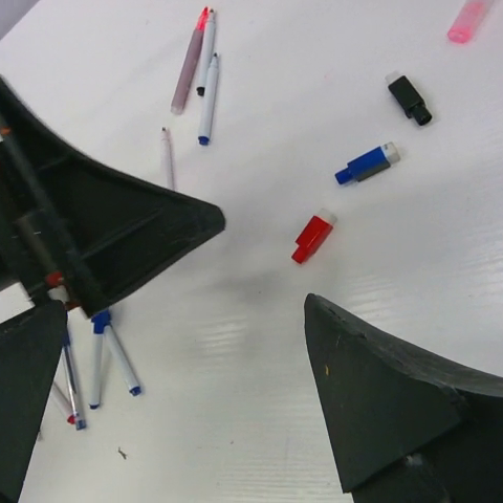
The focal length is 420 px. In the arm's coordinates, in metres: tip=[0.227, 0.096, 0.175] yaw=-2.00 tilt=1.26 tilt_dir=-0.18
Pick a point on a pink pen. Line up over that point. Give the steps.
Pink pen: pixel (464, 30)
Going straight down, the gripper lands at: (338, 338)
Offset right in the image: about 0.104 m
Offset up in the image: about 0.179 m
Image right, in the arm's axes = (cos(yaw), sin(yaw)) = (cos(-2.00), sin(-2.00)) = (-0.416, -0.909)
Image up, in the arm's axes = (-sin(yaw), cos(yaw)) = (0.909, -0.416)
Move = offset right * image right + offset up * image up = 0.104 * (-0.416, -0.909) + 0.179 * (0.909, -0.416) = (0.119, -0.169) m
Goal = tip + move = (0.227, 0.096) + (0.119, -0.169) = (0.346, -0.073) m
Distance to move = sqrt(0.119^2 + (-0.169)^2) = 0.207 m
Already lined up (within 0.02 m)? 0.207 >= 0.02, so no
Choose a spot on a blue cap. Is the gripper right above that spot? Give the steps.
Blue cap: pixel (344, 177)
Going straight down, the gripper lands at: (338, 338)
Offset right in the image: about 0.021 m
Offset up in the image: about 0.104 m
Image right, in the arm's axes = (cos(yaw), sin(yaw)) = (cos(-2.00), sin(-2.00)) = (-0.416, -0.909)
Image up, in the arm's axes = (-sin(yaw), cos(yaw)) = (0.909, -0.416)
Move = offset right * image right + offset up * image up = 0.021 * (-0.416, -0.909) + 0.104 * (0.909, -0.416) = (0.086, -0.062) m
Goal = tip + move = (0.227, 0.096) + (0.086, -0.062) = (0.313, 0.034) m
Distance to move = sqrt(0.086^2 + (-0.062)^2) = 0.106 m
Lined up (within 0.02 m)? 0.106 >= 0.02, so no
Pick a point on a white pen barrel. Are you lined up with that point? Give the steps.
White pen barrel: pixel (110, 335)
Going straight down, the gripper lands at: (338, 338)
Offset right in the image: about -0.208 m
Offset up in the image: about 0.017 m
Image right, in the arm's axes = (cos(yaw), sin(yaw)) = (cos(-2.00), sin(-2.00)) = (-0.416, -0.909)
Image up, in the arm's axes = (-sin(yaw), cos(yaw)) = (0.909, -0.416)
Move = offset right * image right + offset up * image up = -0.208 * (-0.416, -0.909) + 0.017 * (0.909, -0.416) = (0.102, 0.182) m
Goal = tip + move = (0.227, 0.096) + (0.102, 0.182) = (0.329, 0.278) m
Distance to move = sqrt(0.102^2 + 0.182^2) = 0.209 m
Lined up (within 0.02 m)? 0.209 >= 0.02, so no
